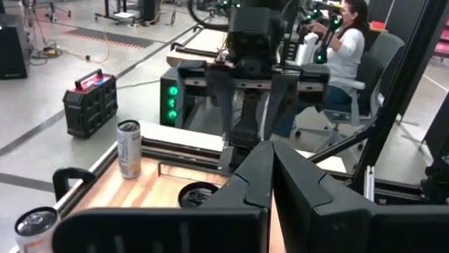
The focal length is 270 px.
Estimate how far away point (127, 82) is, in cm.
317.2
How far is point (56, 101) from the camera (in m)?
2.58
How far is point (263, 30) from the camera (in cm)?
28.1
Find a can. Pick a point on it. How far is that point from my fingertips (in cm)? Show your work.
Where the fingertips would meet: pixel (273, 153), depth ≈ 11.0 cm
Can: pixel (129, 143), depth ≈ 67.5 cm
Ahead = object depth - fingertip depth = 67.5 - 11.0 = 56.5 cm
Right of the fingertips ≈ -31.0 cm
Down from the fingertips ≈ 7.2 cm
Total distance = √(ahead² + right² + down²) = √(56.5² + (-31.0)² + 7.2²) = 64.8 cm
